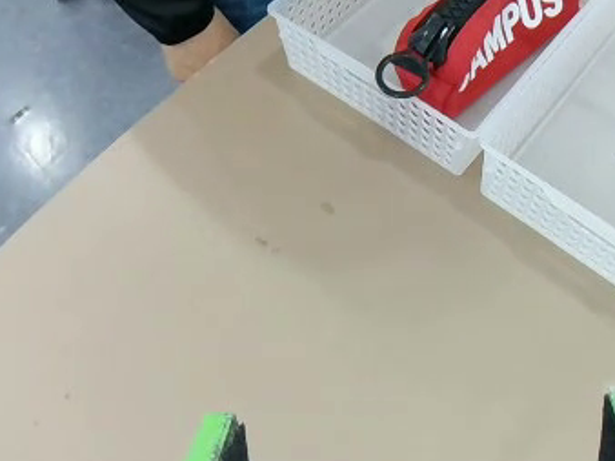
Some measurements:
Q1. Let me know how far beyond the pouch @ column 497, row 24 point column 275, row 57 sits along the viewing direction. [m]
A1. 0.083 m

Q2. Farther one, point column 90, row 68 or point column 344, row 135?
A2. Point column 90, row 68

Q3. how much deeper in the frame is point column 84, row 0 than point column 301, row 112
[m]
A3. 1.378 m

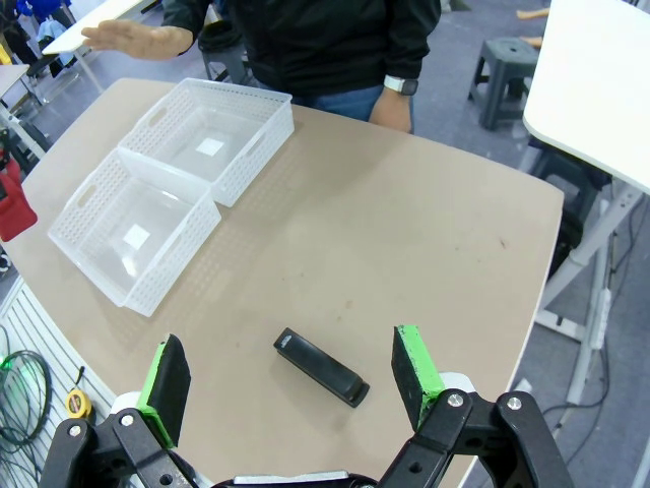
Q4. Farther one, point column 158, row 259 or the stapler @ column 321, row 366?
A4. Point column 158, row 259

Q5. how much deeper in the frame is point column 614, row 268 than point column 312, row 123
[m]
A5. 0.638 m

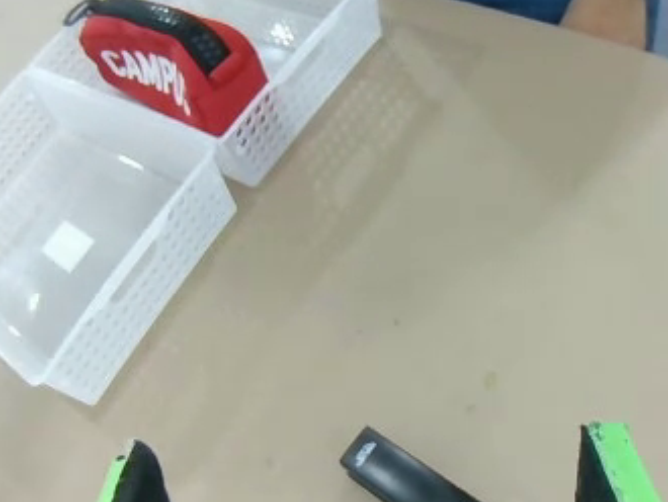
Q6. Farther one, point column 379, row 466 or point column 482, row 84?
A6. Point column 482, row 84

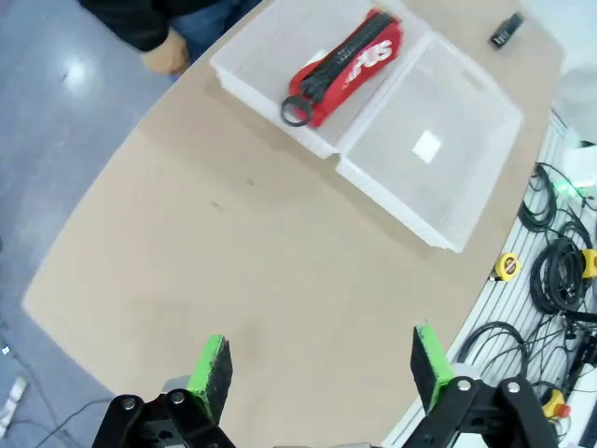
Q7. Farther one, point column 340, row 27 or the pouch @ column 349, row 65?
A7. Point column 340, row 27

